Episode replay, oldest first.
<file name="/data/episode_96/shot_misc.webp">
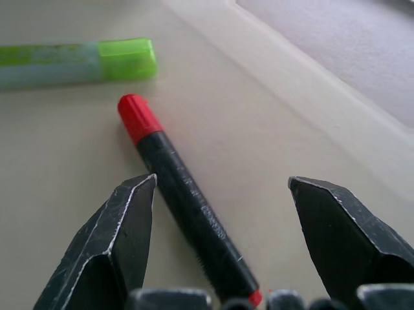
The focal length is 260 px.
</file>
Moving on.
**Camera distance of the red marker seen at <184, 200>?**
12.0 centimetres

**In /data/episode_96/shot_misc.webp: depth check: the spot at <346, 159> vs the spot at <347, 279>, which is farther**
the spot at <346, 159>

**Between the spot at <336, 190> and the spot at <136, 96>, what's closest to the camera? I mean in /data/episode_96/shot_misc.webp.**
the spot at <336, 190>

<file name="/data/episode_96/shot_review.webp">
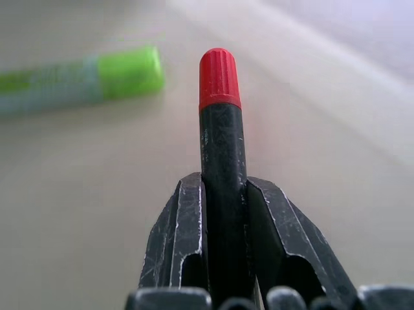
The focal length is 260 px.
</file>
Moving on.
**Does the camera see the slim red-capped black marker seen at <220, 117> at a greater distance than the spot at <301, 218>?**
yes

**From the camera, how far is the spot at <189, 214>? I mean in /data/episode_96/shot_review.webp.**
6.7 centimetres

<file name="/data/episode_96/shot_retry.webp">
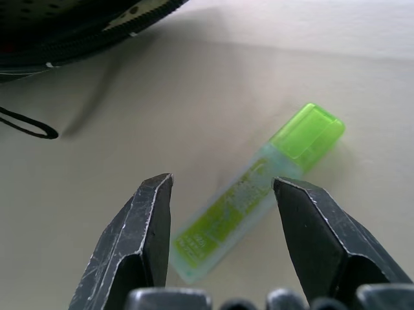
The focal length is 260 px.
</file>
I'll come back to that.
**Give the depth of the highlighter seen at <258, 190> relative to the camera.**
12.5 centimetres

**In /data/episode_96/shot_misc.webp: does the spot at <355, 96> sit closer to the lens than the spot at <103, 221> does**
no

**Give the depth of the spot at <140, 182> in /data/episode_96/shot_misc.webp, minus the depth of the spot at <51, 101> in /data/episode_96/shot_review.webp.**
-5.4 centimetres

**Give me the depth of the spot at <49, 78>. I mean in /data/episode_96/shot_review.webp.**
13.6 centimetres

